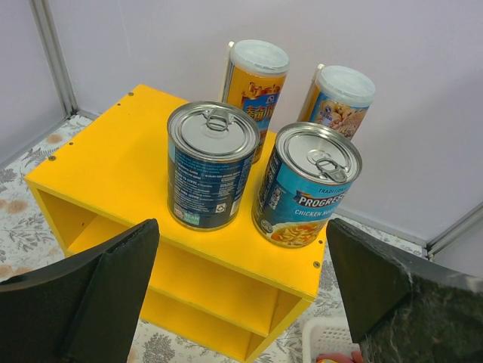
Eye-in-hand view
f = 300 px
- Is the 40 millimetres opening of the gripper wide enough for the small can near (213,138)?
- No
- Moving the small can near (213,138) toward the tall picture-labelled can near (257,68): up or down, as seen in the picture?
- Up
